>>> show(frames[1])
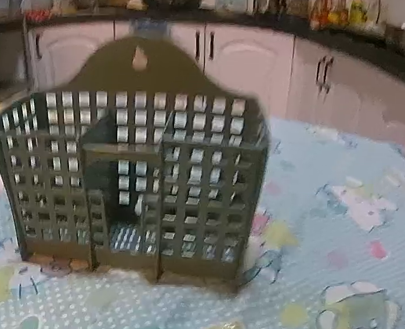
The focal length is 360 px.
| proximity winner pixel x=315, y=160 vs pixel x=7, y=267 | pixel x=7, y=267 |
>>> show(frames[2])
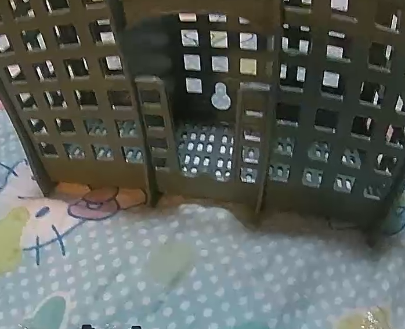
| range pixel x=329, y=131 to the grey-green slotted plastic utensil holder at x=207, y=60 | 0.08 m |
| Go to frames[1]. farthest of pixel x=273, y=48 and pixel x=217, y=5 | pixel x=217, y=5 |
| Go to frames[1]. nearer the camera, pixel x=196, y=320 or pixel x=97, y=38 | pixel x=196, y=320 |
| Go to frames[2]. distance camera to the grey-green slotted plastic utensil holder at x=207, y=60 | 0.18 m |
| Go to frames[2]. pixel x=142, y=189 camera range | 0.17 m |
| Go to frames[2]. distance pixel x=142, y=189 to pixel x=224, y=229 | 0.04 m |
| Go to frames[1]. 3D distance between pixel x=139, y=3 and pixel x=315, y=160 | 1.65 m |
